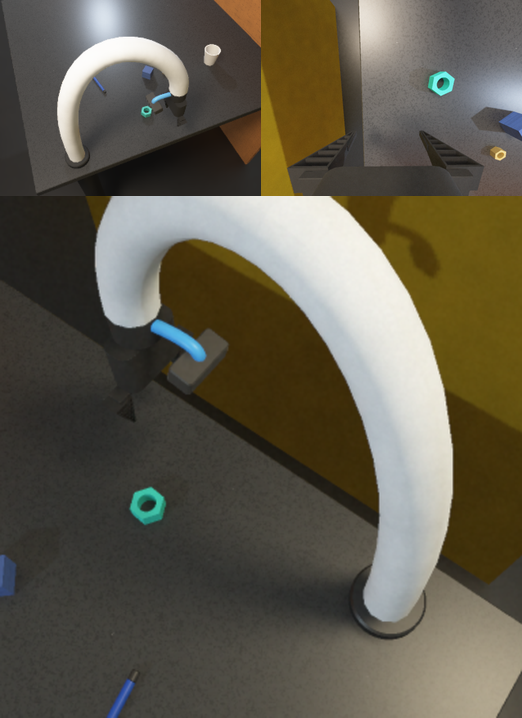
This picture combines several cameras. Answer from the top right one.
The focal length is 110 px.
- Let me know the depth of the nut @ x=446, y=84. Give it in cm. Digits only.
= 20.9
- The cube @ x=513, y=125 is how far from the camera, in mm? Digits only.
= 224
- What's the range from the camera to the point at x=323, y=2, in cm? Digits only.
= 69.1
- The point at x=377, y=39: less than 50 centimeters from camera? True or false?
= True
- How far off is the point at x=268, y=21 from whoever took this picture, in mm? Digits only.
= 369
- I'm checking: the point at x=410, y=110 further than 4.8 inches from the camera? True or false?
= True
